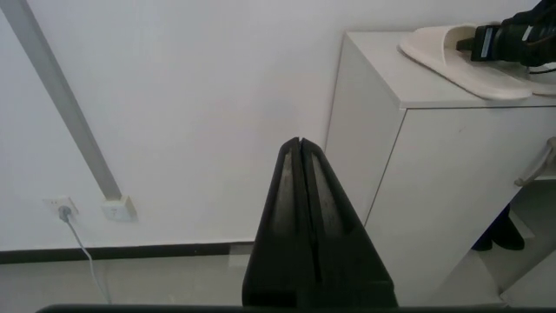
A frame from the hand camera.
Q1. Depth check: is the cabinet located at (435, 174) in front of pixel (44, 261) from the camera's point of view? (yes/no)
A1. yes

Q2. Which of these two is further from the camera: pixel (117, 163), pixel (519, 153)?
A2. It's pixel (117, 163).

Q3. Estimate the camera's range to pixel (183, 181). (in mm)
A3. It's about 659 mm away.

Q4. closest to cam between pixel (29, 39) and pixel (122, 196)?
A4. Closer: pixel (29, 39)

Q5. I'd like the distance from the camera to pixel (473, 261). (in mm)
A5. 760 mm.

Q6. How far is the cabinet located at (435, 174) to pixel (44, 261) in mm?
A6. They're about 1007 mm apart.

